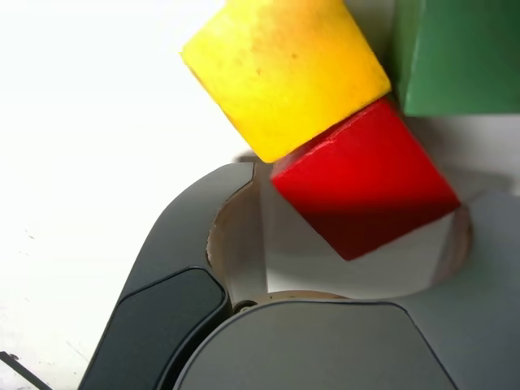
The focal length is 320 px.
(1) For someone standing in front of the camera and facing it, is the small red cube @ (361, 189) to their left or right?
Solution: left
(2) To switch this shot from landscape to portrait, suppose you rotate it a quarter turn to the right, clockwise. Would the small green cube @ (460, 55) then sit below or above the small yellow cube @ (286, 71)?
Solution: below
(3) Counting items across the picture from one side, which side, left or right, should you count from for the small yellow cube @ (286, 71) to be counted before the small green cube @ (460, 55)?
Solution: left
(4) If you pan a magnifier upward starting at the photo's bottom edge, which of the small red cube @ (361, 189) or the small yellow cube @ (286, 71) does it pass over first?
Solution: the small red cube
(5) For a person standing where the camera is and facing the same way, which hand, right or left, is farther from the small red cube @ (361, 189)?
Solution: left
